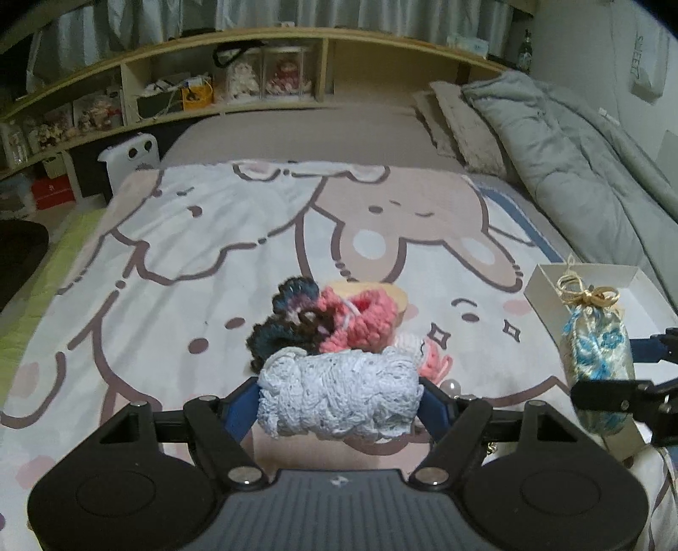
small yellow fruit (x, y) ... not in frame
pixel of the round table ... round table not found
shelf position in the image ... (x=254, y=76)
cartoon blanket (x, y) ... (x=169, y=254)
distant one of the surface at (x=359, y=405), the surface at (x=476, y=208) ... the surface at (x=476, y=208)
